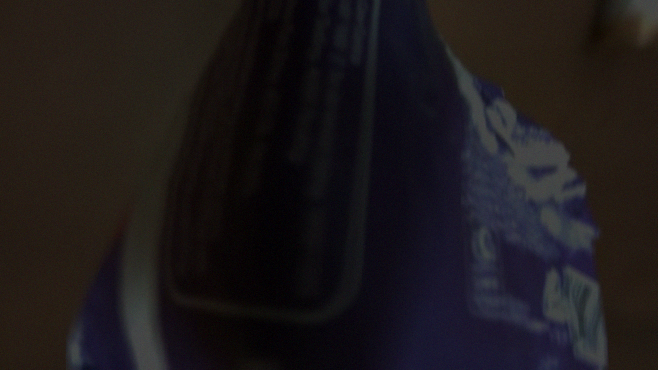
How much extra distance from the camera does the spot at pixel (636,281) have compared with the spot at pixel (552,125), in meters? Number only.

0.076

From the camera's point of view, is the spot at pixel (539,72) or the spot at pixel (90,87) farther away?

spot at pixel (539,72)

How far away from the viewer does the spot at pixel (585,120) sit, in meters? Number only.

0.361

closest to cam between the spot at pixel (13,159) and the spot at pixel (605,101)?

spot at pixel (13,159)

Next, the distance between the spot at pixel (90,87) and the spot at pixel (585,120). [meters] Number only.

0.482

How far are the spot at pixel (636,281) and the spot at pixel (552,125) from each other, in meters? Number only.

0.259

